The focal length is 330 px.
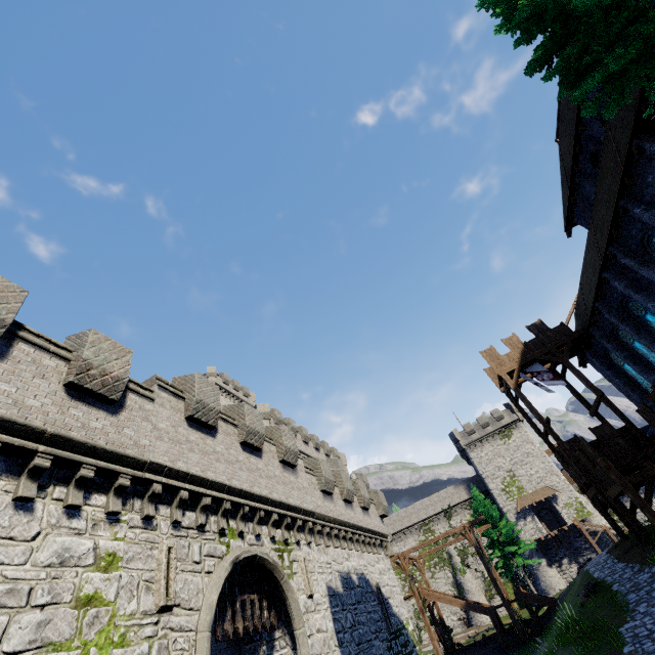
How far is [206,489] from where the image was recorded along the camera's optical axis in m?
10.8

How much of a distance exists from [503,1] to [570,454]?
2243 cm

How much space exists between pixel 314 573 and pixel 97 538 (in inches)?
406

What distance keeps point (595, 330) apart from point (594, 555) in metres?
35.8

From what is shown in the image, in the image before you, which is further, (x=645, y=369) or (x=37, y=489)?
(x=645, y=369)

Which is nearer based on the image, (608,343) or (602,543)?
(608,343)

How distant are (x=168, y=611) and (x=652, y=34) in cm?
1834

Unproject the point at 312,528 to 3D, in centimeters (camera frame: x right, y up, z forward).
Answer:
(-74, -1002, 1631)

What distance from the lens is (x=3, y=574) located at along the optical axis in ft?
19.4

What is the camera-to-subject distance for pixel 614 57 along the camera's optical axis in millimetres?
7949

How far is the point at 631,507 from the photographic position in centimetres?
1638

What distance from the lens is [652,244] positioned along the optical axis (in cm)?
1548

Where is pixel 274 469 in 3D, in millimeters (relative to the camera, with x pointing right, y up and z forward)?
(-2430, -6536, 15102)

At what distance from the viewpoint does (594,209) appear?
63.3 ft

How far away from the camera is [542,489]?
46125 millimetres

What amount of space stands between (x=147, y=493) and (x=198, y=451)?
7.39ft

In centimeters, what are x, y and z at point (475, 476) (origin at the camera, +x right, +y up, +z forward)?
(2392, -2408, 5297)

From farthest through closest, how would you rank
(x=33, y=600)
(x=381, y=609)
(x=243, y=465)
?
(x=381, y=609) > (x=243, y=465) > (x=33, y=600)

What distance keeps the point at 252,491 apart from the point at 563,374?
24557 millimetres

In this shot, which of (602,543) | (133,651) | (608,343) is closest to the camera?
(133,651)

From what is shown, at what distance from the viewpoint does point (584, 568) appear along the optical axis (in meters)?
18.8

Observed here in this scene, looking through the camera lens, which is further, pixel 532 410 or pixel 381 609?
pixel 532 410

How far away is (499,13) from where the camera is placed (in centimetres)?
998
